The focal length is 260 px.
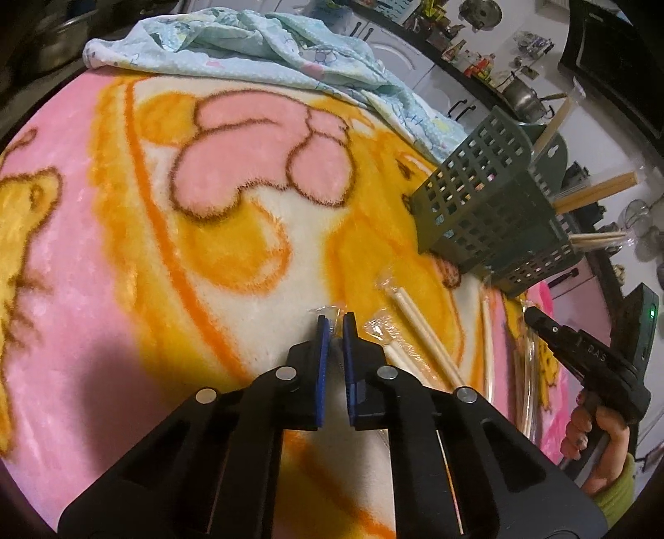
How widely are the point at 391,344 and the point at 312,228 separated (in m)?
0.082

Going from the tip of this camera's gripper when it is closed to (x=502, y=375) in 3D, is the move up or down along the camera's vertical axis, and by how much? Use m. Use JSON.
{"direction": "down", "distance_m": 0.071}

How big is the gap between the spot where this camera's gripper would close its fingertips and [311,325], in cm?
1.4

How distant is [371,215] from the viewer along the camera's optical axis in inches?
7.29

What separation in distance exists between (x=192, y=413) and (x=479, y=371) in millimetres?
201

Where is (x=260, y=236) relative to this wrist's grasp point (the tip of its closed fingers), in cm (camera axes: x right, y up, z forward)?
(-3.7, 4.9, 0.1)

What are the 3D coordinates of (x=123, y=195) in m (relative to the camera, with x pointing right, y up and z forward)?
(-0.109, 0.036, 0.098)

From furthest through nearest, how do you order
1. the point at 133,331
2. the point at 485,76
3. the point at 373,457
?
the point at 485,76 > the point at 373,457 > the point at 133,331

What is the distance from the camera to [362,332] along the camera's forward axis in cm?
13.4

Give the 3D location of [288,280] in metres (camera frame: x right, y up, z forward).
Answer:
(-0.022, -0.008, 0.127)

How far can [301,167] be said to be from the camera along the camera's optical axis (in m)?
0.173

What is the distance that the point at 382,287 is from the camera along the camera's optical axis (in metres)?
0.156

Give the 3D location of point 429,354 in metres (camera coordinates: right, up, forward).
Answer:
(0.064, -0.059, 0.150)

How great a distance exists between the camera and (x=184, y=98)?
14.9 centimetres

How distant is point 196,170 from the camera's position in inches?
5.05

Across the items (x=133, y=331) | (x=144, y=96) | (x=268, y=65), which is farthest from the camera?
(x=268, y=65)

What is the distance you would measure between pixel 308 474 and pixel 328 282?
9.9 cm

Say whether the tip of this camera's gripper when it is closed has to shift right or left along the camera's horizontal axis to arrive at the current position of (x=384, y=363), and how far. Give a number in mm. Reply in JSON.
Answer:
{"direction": "right", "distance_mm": 19}

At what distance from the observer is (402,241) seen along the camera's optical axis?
0.622 feet

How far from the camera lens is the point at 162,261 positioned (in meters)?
0.098

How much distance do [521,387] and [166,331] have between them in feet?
1.013

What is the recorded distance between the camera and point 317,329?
0.111 meters

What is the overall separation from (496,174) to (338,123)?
0.526 feet

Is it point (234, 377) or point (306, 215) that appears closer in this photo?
point (234, 377)

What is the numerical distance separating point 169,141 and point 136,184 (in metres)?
0.041

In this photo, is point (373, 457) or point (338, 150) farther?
point (338, 150)
